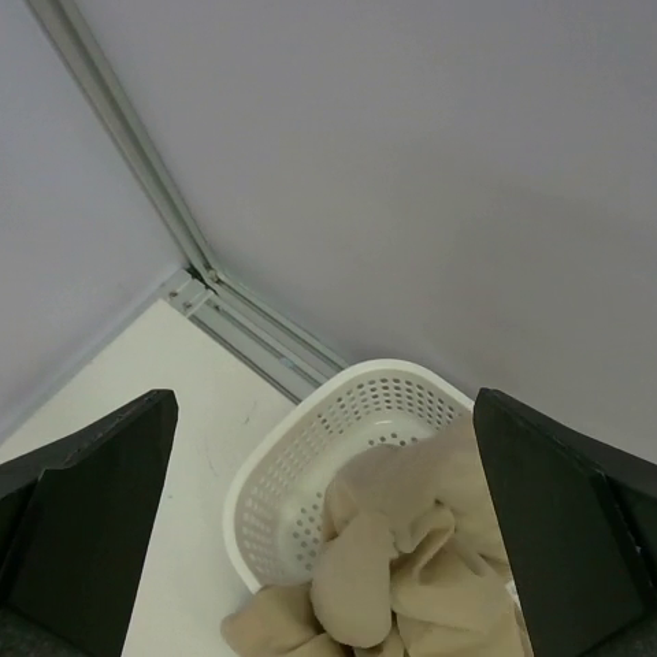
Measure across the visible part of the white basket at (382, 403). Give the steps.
Physical span ~ 23.4 cm
Opposite edges: (233, 563), (422, 368)
Apparent span = sqrt((422 - 233)**2 + (563 - 368)**2) = 272 px
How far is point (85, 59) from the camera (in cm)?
48.2
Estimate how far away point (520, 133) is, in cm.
24.5
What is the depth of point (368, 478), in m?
0.46
